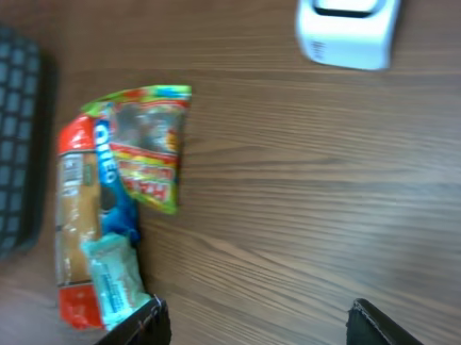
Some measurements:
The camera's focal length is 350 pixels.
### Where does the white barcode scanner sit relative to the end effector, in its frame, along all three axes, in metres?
right: 0.08; up: 0.08; forward: 0.29

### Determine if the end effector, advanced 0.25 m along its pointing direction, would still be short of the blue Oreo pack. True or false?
True

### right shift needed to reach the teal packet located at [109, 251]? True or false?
False

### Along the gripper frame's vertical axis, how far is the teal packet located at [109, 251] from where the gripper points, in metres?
down: 0.18

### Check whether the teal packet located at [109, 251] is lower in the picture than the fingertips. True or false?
False

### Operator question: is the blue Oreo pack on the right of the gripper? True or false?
False

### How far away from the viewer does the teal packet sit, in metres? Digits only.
0.43

